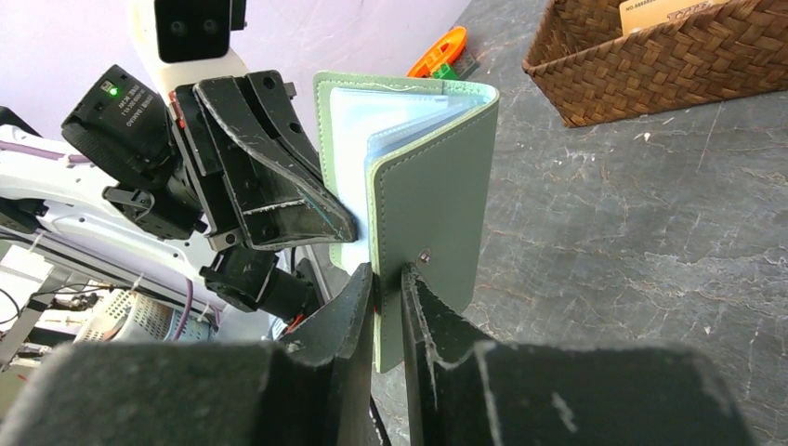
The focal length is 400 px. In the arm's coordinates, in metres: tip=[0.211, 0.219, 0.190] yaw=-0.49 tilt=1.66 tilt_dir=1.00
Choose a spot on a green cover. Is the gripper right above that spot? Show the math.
Green cover: at (427, 180)
Spot straight below the gripper: (603, 408)
Offset right in the image ≈ 0.033 m, after correcting for the viewing angle (in raw pixels, the point is left of the landing spot)
Offset up in the image ≈ 0.011 m
Image right, in the arm's axes = (cos(yaw), sin(yaw)) = (cos(-0.49), sin(-0.49)) = (0.882, -0.471)
Image up, in the arm's axes = (-sin(yaw), cos(yaw)) = (0.471, 0.882)
Move = offset right × image right + offset up × image up = 0.033 × (0.882, -0.471) + 0.011 × (0.471, 0.882) = (0.034, -0.006) m
Target = tip + move = (0.211, 0.219) + (0.034, -0.006) = (0.245, 0.213) m
Length of the move = √(0.034² + (-0.006)²) = 0.035 m
Lined up (within 0.02 m)? 0.035 ≥ 0.02, so no
